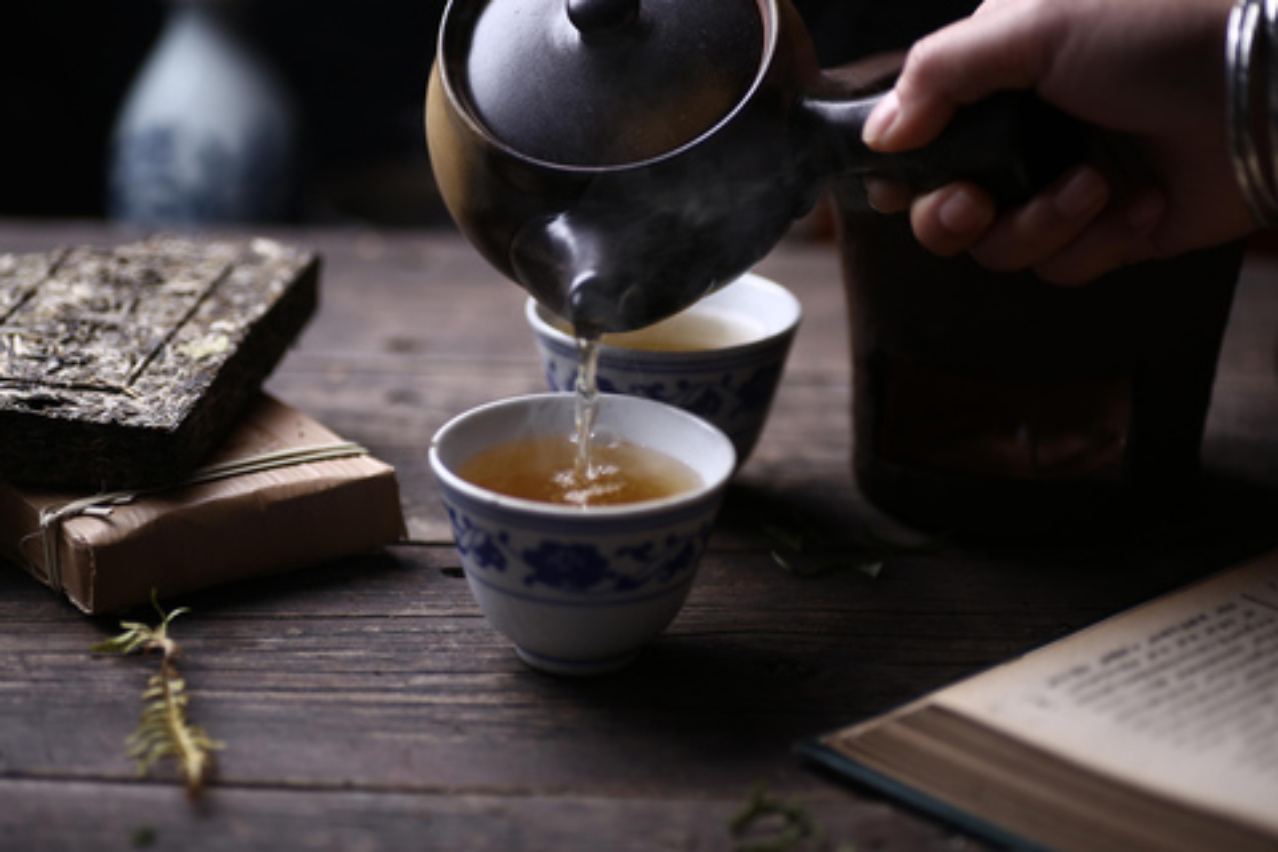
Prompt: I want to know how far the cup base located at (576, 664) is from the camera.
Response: approx. 47.8cm

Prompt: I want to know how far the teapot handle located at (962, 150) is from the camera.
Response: approx. 46.4cm

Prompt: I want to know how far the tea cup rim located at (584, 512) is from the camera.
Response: approx. 44.9cm

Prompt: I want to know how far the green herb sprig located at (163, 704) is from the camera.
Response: approx. 46.2cm

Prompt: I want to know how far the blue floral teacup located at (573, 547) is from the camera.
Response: approx. 45.4cm

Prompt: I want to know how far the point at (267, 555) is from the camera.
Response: approx. 51.7cm

